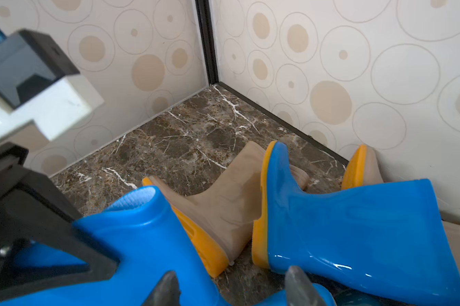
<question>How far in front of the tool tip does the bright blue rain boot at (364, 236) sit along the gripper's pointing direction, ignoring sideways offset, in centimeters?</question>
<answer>around 19.6 cm</answer>
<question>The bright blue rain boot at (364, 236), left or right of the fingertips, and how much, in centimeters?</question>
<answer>19.9 cm to the right</answer>
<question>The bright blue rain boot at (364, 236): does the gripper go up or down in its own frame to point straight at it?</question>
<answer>down</answer>
